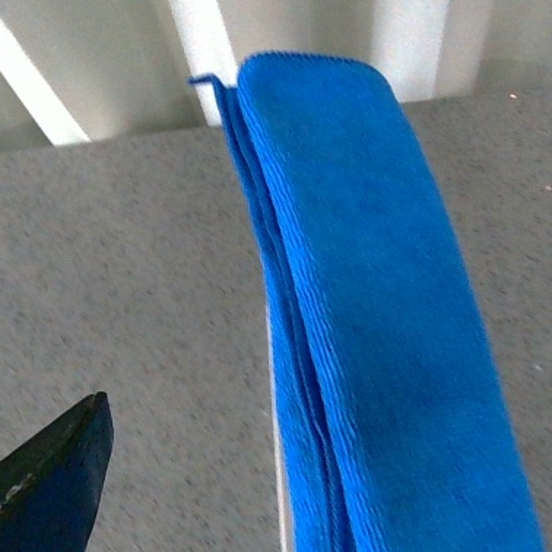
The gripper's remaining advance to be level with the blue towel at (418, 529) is 4.8 cm.
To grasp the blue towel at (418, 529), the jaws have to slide right.
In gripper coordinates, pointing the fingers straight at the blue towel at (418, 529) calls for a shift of 3.4 cm to the right and 9.0 cm down.
